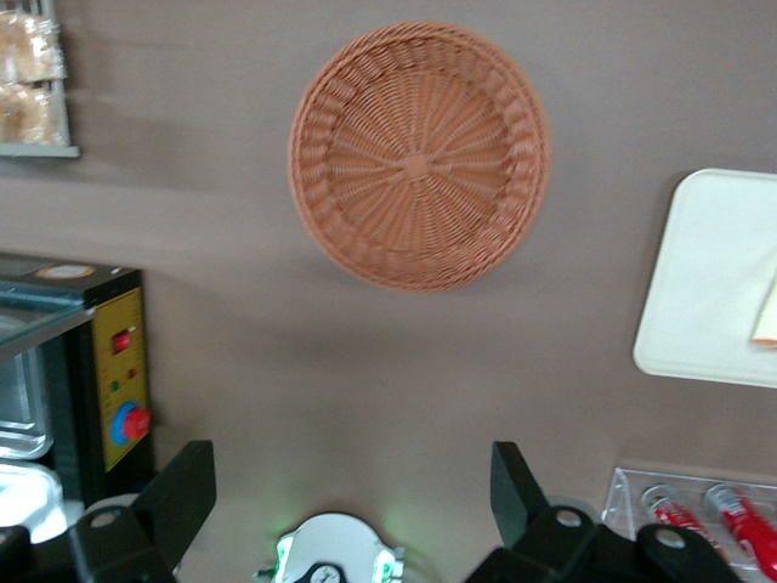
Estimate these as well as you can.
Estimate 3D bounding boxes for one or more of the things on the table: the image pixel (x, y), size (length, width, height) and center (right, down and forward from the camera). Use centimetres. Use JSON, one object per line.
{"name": "round wicker basket", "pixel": [419, 158], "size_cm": [28.4, 28.2, 5.4], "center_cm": [3.4, -14.9, 55.7]}

